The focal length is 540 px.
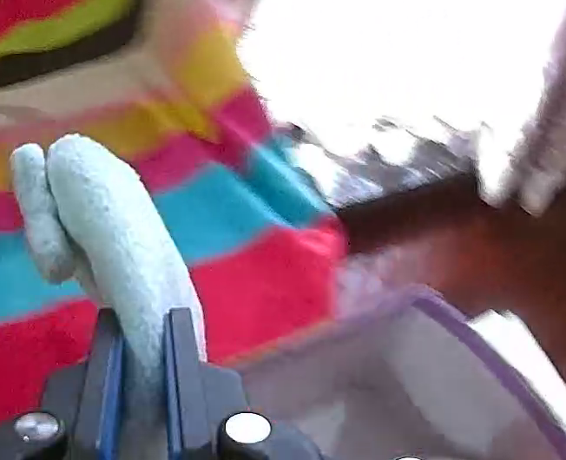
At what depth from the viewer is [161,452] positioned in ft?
0.34

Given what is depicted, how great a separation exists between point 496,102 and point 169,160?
37.30 inches

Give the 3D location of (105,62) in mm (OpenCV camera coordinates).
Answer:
(-149, -145, 425)

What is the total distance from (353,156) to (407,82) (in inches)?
7.83

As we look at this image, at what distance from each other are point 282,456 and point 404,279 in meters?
1.08

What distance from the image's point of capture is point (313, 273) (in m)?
0.31

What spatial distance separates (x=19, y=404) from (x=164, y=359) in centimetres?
16.8

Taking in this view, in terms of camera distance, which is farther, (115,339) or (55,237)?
(55,237)

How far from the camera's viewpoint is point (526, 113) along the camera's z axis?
3.263ft

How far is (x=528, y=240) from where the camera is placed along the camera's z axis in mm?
1232

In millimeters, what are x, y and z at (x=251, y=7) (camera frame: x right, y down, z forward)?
(-21, -188, 428)

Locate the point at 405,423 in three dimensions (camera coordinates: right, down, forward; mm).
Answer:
(89, 130, 342)

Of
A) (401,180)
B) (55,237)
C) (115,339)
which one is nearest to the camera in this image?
(115,339)

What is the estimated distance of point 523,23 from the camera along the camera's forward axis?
3.132ft

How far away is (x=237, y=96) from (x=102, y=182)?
0.25 m

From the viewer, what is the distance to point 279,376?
0.869ft

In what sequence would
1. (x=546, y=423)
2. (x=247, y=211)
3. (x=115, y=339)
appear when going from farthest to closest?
(x=247, y=211)
(x=546, y=423)
(x=115, y=339)

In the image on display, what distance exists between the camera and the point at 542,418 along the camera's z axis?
255mm

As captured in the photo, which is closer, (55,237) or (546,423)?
(55,237)

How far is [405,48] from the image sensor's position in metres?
1.01

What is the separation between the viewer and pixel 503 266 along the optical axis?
1172 mm

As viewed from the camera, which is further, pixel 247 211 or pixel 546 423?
pixel 247 211

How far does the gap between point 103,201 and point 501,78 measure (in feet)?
3.67
